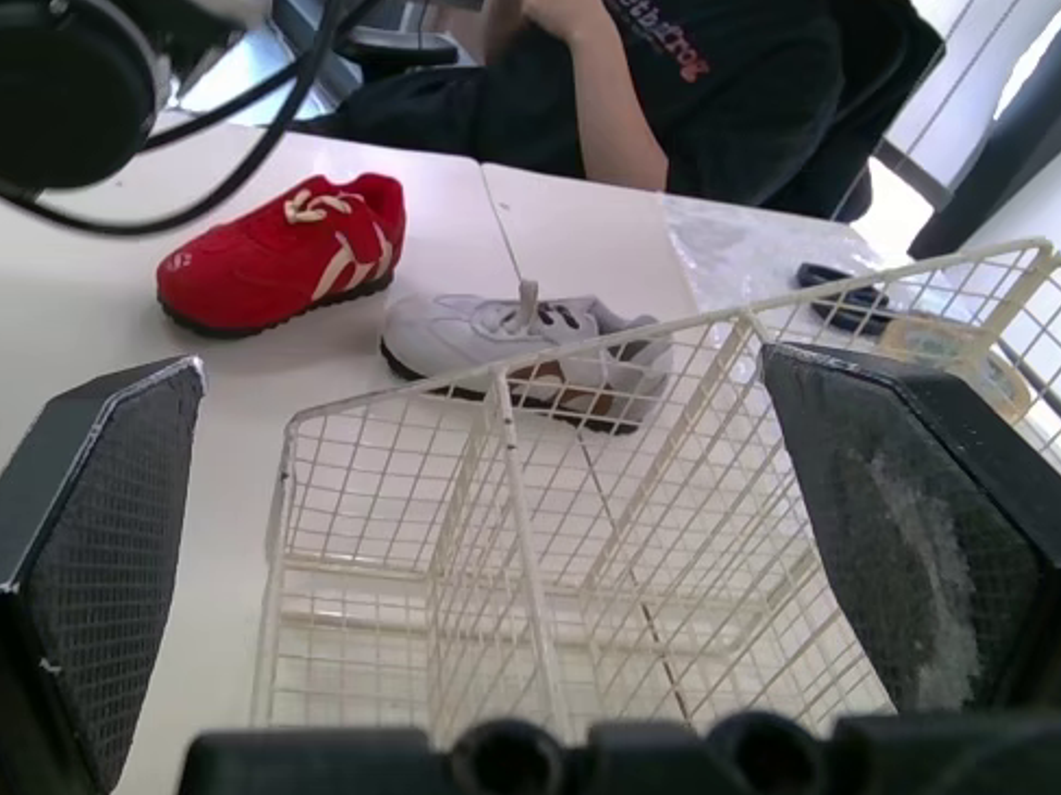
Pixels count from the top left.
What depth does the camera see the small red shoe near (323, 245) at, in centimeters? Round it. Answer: 49 cm
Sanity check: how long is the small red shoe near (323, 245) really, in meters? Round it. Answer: 0.15 m
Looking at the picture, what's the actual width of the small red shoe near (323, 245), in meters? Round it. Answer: 0.07 m
